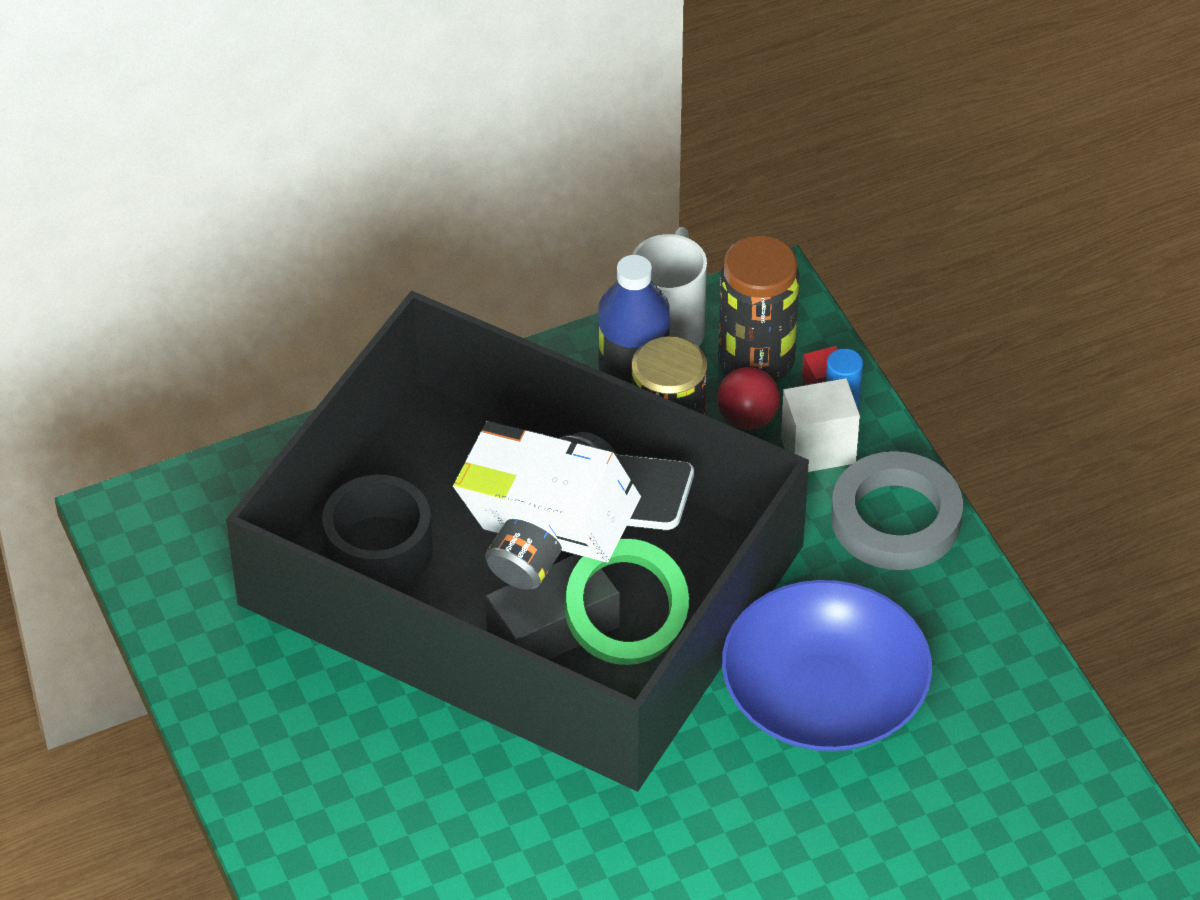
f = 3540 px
Relative to the camera, the ball at pixel 748,398 sits at a depth of 317 centimetres.
The z-distance from the camera to the surface at 652,199 is 367 centimetres.
The actual distance between the ball at pixel 748,398 and the block at pixel 545,611 is close to 30 centimetres.
The block at pixel 545,611 appears at a camera distance of 301 centimetres.
The surface at 341,640 is at a depth of 304 centimetres.
The camera is separated from the surface at 491,456 by 299 centimetres.
